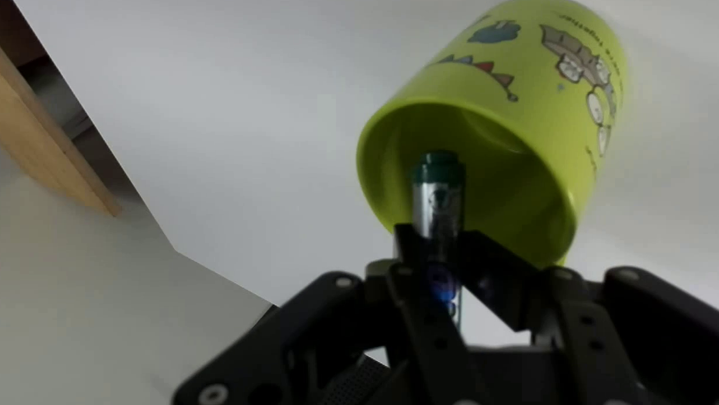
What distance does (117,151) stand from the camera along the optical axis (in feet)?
2.000

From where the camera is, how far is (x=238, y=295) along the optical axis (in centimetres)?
100.6

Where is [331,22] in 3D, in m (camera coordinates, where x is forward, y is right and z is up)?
(0.259, -0.017, 0.109)

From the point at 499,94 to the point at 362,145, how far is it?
0.054 m

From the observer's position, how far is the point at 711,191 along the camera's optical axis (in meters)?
0.202

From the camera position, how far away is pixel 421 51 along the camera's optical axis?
23.7cm

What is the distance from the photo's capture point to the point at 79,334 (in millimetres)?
954

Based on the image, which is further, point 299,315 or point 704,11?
point 704,11

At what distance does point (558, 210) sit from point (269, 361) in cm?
13.2

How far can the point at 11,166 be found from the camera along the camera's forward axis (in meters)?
1.395

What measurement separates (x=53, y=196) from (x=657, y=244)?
4.868 feet

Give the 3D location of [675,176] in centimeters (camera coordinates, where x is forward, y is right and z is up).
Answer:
(20.7, 15.5, 1.3)

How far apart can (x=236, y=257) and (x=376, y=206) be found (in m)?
0.482

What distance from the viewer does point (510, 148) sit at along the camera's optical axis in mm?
229

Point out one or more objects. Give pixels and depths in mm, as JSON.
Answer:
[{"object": "mug", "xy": [550, 85], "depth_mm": 139}, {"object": "marker", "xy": [439, 209], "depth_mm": 159}]

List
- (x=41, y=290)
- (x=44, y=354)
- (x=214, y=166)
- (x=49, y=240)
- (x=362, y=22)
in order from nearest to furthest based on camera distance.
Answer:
(x=362, y=22)
(x=214, y=166)
(x=44, y=354)
(x=41, y=290)
(x=49, y=240)

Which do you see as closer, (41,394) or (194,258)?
(194,258)

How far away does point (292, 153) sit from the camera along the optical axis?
372mm
